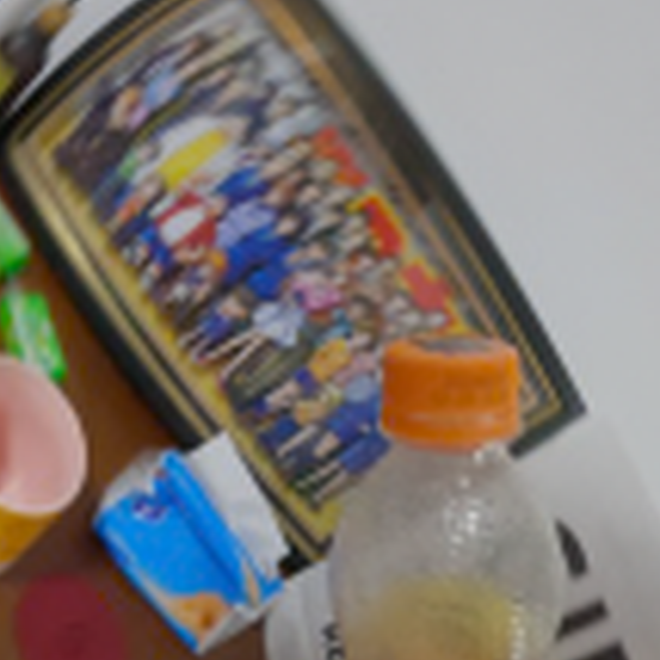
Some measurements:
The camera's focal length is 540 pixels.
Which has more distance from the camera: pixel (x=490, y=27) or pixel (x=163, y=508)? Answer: Pixel (x=490, y=27)
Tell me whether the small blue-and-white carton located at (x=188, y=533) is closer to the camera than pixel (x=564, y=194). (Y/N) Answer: Y
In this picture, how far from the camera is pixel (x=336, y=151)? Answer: 48.2 cm
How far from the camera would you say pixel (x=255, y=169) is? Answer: 48.1 cm
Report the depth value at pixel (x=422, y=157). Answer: 45.7 cm
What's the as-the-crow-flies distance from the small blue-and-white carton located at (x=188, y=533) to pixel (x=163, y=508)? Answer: 2.7 cm
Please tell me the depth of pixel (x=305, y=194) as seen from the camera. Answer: 48.6 cm
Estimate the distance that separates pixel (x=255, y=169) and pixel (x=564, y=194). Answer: 30.0 cm
